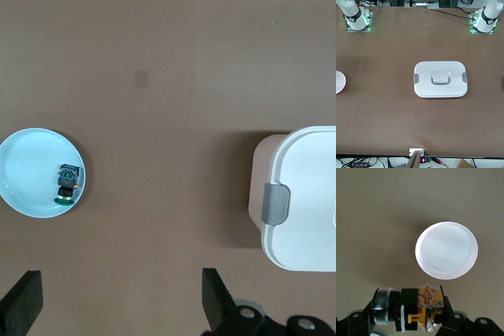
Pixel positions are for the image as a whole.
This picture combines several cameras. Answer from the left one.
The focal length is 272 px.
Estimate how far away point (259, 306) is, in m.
0.622
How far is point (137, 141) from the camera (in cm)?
54.5
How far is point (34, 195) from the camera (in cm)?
56.9
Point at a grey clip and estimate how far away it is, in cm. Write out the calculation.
Location: (275, 203)
Endpoints: (273, 226), (278, 184)
Size in pixels = sqrt((278 - 273)^2 + (226 - 184)^2) = 42 px
Real size ≈ 6.7 cm
Depth = focal length * real size / size in pixels = 272 * 6.7 / 42 = 43.4 cm
